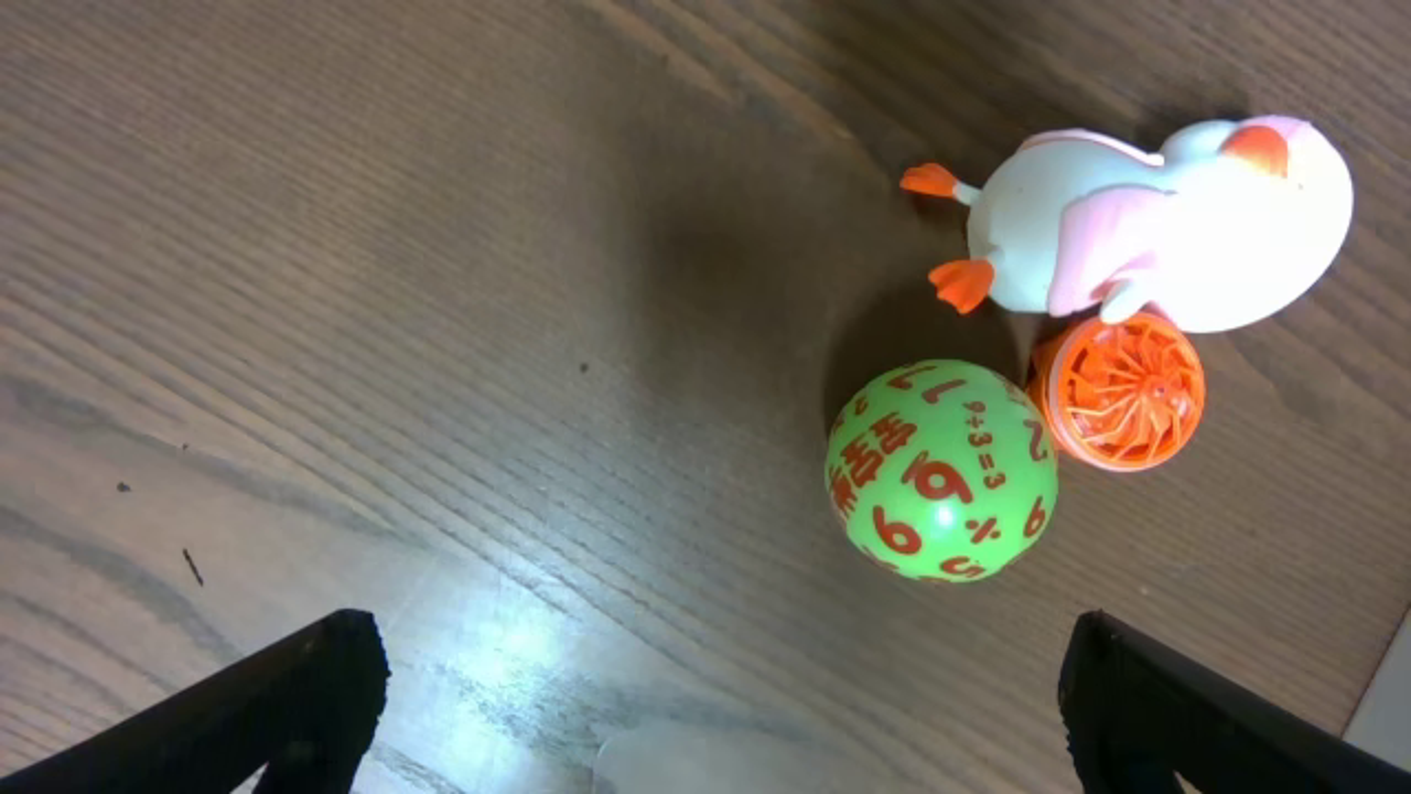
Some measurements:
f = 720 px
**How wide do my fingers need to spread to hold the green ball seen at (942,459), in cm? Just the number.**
6.0

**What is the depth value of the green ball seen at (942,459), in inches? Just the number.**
7.3

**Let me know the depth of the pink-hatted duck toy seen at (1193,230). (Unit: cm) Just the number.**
20.7

